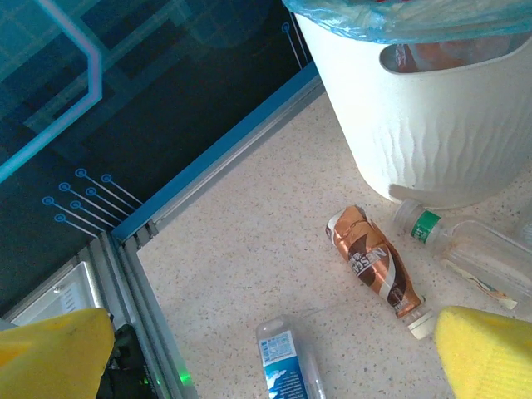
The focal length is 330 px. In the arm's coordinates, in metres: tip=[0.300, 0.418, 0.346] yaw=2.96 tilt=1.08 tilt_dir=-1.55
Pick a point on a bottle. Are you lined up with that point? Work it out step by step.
Bottle: at (285, 348)
Where the gripper would land, going straight down: (379, 389)
Error right in the picture ~ -0.088 m
Error up in the picture ~ 0.040 m
Picture right, in the arm's axes = (cos(yaw), sin(yaw)) = (cos(2.96), sin(2.96)) = (-0.984, 0.181)
Picture up, in the arm's axes = (-sin(yaw), cos(yaw)) = (-0.181, -0.984)
Move = error right * picture right + error up * picture up = -0.088 * (-0.984, 0.181) + 0.040 * (-0.181, -0.984) = (0.079, -0.055) m
Goal = tip + move = (0.300, 0.418) + (0.079, -0.055) = (0.379, 0.363) m
Length of the move = sqrt(0.079**2 + (-0.055)**2) = 0.096 m
Lined up (within 0.02 m)? 0.096 >= 0.02, so no
